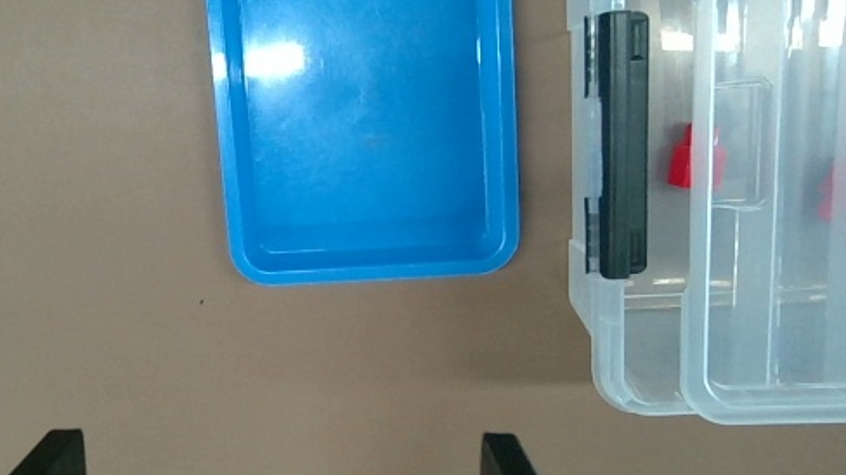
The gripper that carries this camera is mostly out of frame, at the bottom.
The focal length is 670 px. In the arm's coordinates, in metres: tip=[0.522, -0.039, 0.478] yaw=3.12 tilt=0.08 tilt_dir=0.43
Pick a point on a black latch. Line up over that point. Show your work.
Black latch: pixel (618, 68)
Going straight down, the gripper lands at: (350, 221)
Error right in the image: about 0.181 m
Error up in the image: about 0.121 m
Image right, in the arm's axes = (cos(yaw), sin(yaw)) = (cos(3.12), sin(3.12)) = (-1.000, 0.022)
Image up, in the arm's axes = (-sin(yaw), cos(yaw)) = (-0.022, -1.000)
Move = error right * image right + error up * image up = 0.181 * (-1.000, 0.022) + 0.121 * (-0.022, -1.000) = (-0.184, -0.117) m
Target = tip + move = (0.522, -0.039) + (-0.184, -0.117) = (0.338, -0.156) m
Distance to move = sqrt((-0.184)^2 + (-0.117)^2) = 0.218 m
Already lined up (within 0.02 m)? 0.218 >= 0.02, so no
